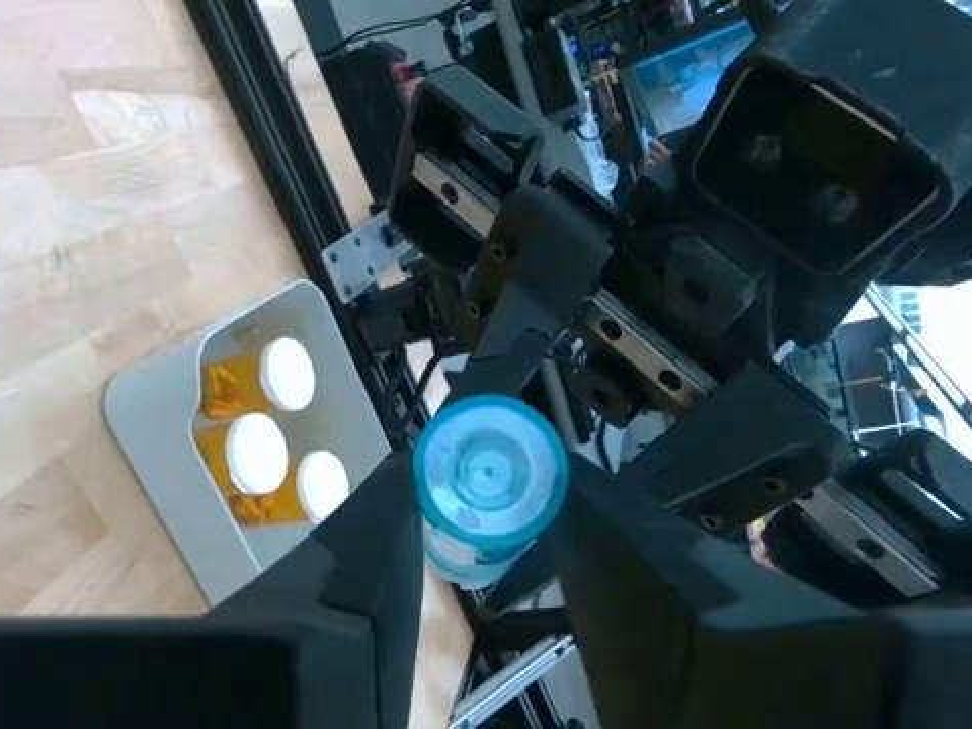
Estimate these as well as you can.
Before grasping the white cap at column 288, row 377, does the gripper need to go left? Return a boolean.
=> True
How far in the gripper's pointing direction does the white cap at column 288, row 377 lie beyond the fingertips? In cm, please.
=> Looking down the gripper's axis, the fingertips are behind the white cap at column 288, row 377 by 27.8 centimetres.
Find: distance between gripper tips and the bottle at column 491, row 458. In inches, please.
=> Right now, the bottle at column 491, row 458 is 0.6 inches from the gripper tips.
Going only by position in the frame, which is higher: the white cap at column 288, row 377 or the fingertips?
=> The white cap at column 288, row 377 is higher in the frame.
